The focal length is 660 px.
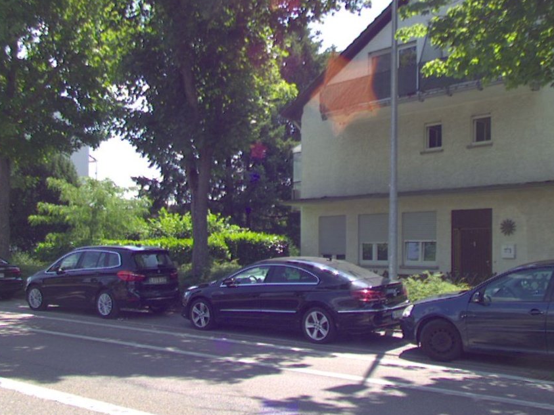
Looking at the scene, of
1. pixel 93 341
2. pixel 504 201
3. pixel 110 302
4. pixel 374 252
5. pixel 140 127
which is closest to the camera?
pixel 93 341

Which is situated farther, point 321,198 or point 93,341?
point 321,198

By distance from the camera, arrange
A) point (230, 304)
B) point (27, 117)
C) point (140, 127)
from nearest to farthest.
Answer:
point (230, 304), point (140, 127), point (27, 117)

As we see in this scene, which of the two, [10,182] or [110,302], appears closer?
[110,302]

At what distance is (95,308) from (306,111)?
12.9 metres

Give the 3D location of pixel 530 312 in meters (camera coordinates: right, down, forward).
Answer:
(3.32, 1.35, 8.81)

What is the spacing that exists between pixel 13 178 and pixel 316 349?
71.4ft

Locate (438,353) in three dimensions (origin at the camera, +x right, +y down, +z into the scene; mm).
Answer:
(2318, 2068, 9597)

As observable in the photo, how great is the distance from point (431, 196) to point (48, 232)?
17.3 metres

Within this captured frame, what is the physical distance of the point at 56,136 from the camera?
23.0 metres

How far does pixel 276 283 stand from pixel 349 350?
1.85 metres

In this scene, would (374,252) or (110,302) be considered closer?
(110,302)

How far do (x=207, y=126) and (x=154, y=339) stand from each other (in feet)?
20.9

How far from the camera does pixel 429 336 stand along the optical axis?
31.6 ft

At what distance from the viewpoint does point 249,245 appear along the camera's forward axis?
2251cm

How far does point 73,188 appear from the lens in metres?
30.1

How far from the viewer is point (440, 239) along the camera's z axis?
20564mm

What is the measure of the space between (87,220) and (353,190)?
1034cm

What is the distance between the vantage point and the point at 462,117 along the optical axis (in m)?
20.3

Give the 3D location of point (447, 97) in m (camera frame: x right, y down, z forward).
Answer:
(4.93, -3.10, 19.58)

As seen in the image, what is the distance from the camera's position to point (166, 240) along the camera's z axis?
91.0 ft

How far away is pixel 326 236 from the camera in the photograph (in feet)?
78.6

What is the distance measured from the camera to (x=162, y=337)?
37.8 ft
